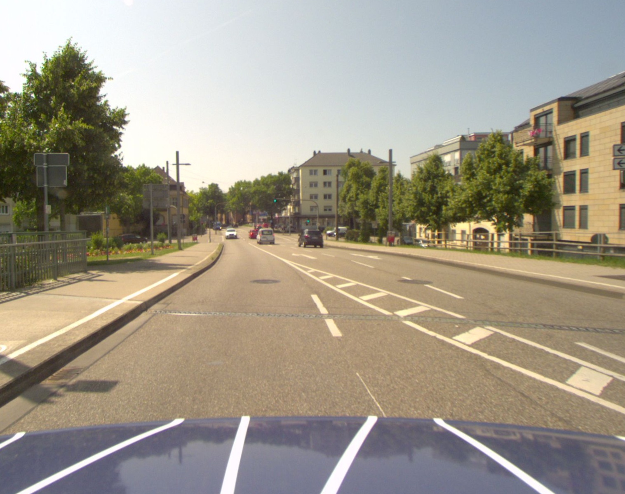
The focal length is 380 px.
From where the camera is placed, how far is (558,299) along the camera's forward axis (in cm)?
941

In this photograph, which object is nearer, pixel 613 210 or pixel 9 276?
pixel 9 276

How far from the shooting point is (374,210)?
4481 centimetres

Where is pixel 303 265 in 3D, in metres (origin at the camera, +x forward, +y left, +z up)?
(15.79, 0.53, -0.74)

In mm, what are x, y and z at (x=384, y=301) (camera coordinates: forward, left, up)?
(8454, -1422, -1135)

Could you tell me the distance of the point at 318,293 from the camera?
9.14 metres

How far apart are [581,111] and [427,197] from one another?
14617mm

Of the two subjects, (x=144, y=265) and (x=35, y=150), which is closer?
(x=35, y=150)

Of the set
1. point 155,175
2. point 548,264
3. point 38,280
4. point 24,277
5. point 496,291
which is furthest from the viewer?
point 155,175

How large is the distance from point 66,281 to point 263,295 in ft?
18.8

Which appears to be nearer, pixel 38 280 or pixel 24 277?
pixel 24 277

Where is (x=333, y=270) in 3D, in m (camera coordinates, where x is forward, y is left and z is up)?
(14.05, -0.62, -0.82)

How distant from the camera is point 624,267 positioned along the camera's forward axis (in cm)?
1353

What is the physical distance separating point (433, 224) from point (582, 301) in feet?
65.4

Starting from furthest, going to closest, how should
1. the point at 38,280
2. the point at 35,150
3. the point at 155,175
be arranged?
the point at 155,175 > the point at 35,150 > the point at 38,280

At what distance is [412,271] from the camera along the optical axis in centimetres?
1431

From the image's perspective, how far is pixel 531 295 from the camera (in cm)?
971

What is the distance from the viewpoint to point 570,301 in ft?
30.3

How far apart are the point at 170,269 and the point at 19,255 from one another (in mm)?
6115

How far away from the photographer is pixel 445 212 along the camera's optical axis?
25375 mm

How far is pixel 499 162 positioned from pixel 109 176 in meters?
20.3

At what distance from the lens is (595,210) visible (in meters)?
30.6

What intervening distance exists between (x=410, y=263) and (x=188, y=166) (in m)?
17.9
